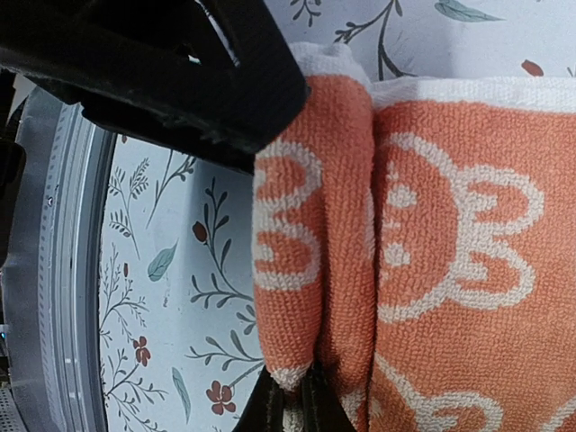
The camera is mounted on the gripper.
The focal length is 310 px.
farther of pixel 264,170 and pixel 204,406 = pixel 204,406
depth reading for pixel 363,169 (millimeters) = 76
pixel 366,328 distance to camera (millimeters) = 78
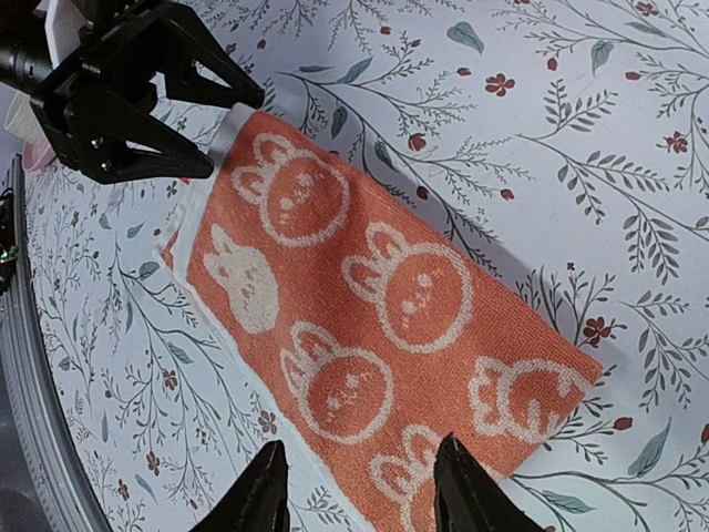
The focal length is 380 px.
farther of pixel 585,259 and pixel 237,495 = pixel 585,259
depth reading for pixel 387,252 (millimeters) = 179
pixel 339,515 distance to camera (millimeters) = 175
